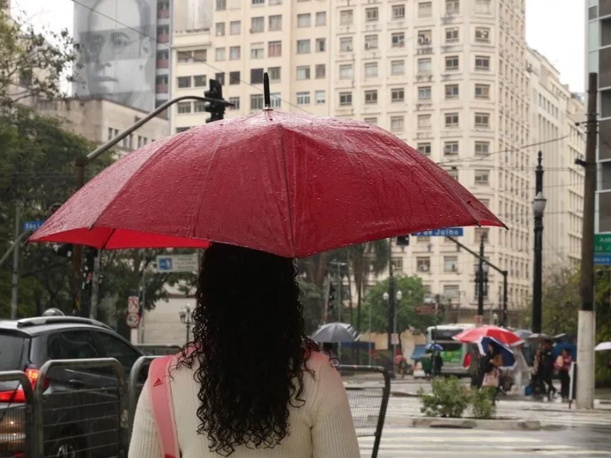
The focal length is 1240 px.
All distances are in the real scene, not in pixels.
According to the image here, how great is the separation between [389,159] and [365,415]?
7.03 metres

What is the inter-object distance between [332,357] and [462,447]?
562 inches

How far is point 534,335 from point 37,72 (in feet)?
89.7

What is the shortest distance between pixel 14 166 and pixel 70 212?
2097 inches

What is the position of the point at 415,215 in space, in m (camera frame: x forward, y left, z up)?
(3.94, -0.35, 0.04)

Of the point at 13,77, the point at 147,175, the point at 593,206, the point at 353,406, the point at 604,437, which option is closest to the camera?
the point at 147,175

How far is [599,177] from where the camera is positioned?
175 ft

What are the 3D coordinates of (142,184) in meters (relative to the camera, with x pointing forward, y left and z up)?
(3.87, 0.51, 0.14)

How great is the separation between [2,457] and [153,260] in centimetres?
5988

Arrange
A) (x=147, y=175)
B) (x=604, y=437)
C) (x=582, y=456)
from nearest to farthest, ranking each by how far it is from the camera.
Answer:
1. (x=147, y=175)
2. (x=582, y=456)
3. (x=604, y=437)

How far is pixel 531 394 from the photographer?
4223cm

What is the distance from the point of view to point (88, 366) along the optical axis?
859cm

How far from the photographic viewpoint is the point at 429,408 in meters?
25.2

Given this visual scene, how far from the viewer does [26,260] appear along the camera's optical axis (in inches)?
2387

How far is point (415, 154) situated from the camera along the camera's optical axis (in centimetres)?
427

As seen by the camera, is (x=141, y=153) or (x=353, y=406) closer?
(x=141, y=153)

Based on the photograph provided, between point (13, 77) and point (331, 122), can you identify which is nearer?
point (331, 122)

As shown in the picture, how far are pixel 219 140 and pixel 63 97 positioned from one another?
47817 millimetres

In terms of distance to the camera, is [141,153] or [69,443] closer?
[141,153]

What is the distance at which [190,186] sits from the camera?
3.75 m

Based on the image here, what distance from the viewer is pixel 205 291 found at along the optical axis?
3.35 meters

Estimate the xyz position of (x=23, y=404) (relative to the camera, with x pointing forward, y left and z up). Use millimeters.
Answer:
(7479, 1708, -1065)

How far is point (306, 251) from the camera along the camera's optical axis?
3494 mm
